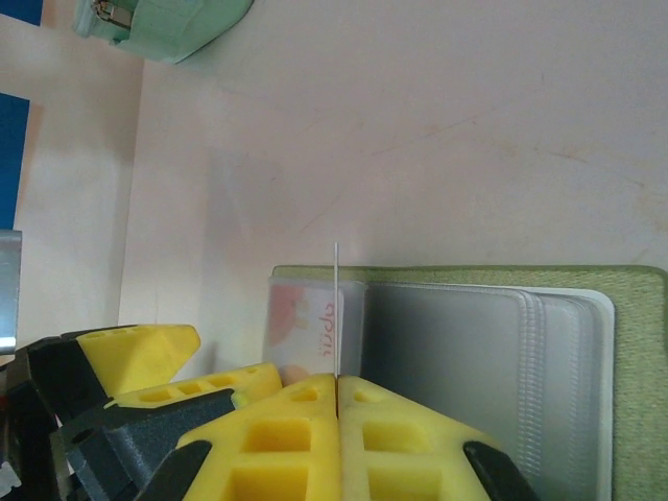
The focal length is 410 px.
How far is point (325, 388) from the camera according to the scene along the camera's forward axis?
3.30 inches

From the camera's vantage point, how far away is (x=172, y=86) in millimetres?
430

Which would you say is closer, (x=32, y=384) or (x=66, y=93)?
(x=32, y=384)

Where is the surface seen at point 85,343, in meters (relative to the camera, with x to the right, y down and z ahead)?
(-0.130, 0.049, 0.214)

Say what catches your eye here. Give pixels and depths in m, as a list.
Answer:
- open card holder (470,276): 0.112 m

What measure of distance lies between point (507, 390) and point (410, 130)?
8.5 centimetres

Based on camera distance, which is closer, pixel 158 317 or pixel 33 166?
pixel 158 317

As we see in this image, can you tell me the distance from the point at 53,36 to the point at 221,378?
652 millimetres

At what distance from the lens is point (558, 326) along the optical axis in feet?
0.297

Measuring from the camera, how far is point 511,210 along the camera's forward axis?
10.5 centimetres

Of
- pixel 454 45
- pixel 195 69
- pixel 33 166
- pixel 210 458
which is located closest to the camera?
pixel 210 458

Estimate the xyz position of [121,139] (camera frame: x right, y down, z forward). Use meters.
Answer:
(-0.318, -0.168, 0.615)

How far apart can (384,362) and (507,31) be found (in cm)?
10.1

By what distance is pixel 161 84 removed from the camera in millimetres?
481

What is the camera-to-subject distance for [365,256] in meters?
0.150

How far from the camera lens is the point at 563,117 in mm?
97

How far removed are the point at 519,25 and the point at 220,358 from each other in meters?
0.223

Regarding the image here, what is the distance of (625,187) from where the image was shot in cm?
8.4
